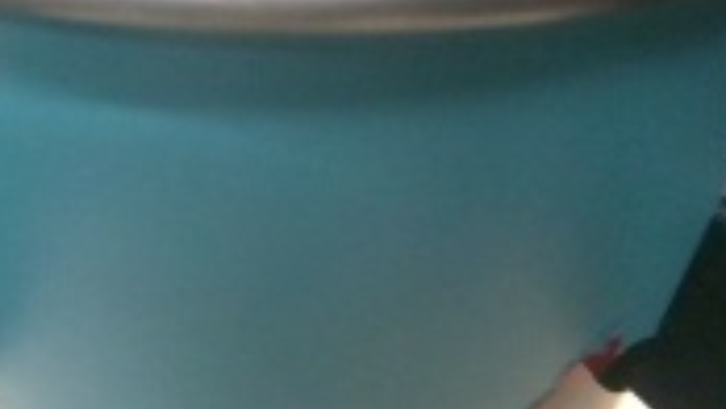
Does pixel <723, 219> or the cup @ <310, 231> sit farther from the camera?

It would be pixel <723, 219>.

Estimate depth: pixel <231, 139>. (Unit: mm)

I'd estimate 45mm.

Need depth of pixel <381, 52> from the camera. (Unit: mm)

Somewhere near 42mm.

Guess how far pixel <473, 356> is from the lens. (Unit: mm)

Depth: 60mm.

How far are the cup @ <310, 231> and pixel <381, 52> from each other in mm?

Best guess: 12mm.

what is distance of pixel <665, 98> to the camera
(Unit: mm)

Estimated at 52mm.

How far from the camera would you say pixel <406, 269> is in mm?

It's roughly 52mm from the lens.

